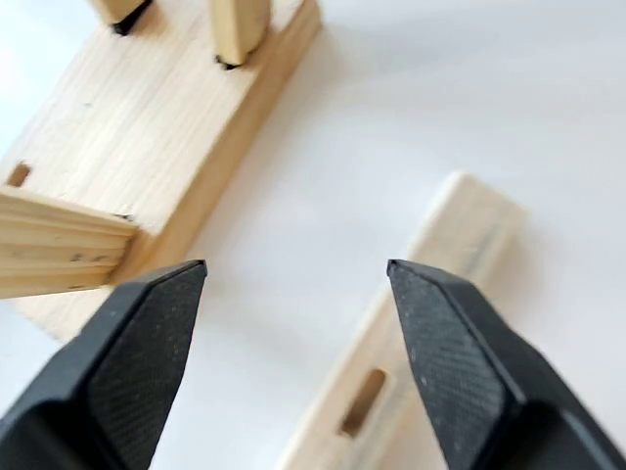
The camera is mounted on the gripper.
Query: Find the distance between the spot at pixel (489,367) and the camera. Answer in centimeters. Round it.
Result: Approximately 5 centimeters
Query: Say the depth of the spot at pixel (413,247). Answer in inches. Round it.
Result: Approximately 5 inches
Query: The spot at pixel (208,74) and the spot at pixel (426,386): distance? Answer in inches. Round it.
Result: Approximately 7 inches
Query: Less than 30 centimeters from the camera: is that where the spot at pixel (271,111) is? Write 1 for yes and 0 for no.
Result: 1
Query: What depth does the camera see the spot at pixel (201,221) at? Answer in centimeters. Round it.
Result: Approximately 18 centimeters
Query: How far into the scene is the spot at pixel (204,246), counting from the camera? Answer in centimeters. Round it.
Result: Approximately 18 centimeters
